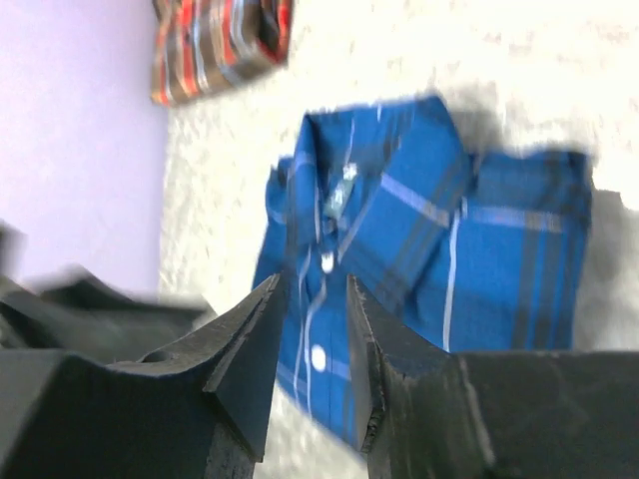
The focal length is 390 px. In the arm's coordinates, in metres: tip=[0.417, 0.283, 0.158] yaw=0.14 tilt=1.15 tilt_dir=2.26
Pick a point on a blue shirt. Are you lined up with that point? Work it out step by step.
Blue shirt: pixel (469, 239)
Spot straight below the gripper: (456, 274)
Offset right in the image ≈ 0.008 m
Offset up in the image ≈ 0.018 m
Image right, in the arm's axes = (cos(yaw), sin(yaw)) = (cos(0.14), sin(0.14)) = (0.990, 0.140)
Image up, in the arm's axes = (-sin(yaw), cos(yaw)) = (-0.140, 0.990)
Move = offset right · image right + offset up · image up = 0.008 · (0.990, 0.140) + 0.018 · (-0.140, 0.990) = (0.005, 0.019) m
New position = tip + move = (0.417, 0.283) + (0.005, 0.019) = (0.422, 0.302) m
Distance to move = √(0.005² + 0.019²) = 0.01965 m
Lined up (within 0.02 m)? 0.01965 < 0.02, so yes
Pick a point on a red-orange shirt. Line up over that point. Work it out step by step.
Red-orange shirt: pixel (220, 45)
Spot straight below the gripper: (456, 274)
Offset right in the image ≈ -0.282 m
Offset up in the image ≈ 0.234 m
Image right, in the arm's axes = (cos(yaw), sin(yaw)) = (cos(0.14), sin(0.14)) = (0.990, 0.140)
Image up, in the arm's axes = (-sin(yaw), cos(yaw)) = (-0.140, 0.990)
Move = offset right · image right + offset up · image up = -0.282 · (0.990, 0.140) + 0.234 · (-0.140, 0.990) = (-0.312, 0.192) m
New position = tip + move = (0.417, 0.283) + (-0.312, 0.192) = (0.105, 0.475) m
Distance to move = √((-0.312)² + 0.192²) = 0.366 m
Lined up before moving (within 0.02 m)? 0.366 ≥ 0.02, so no
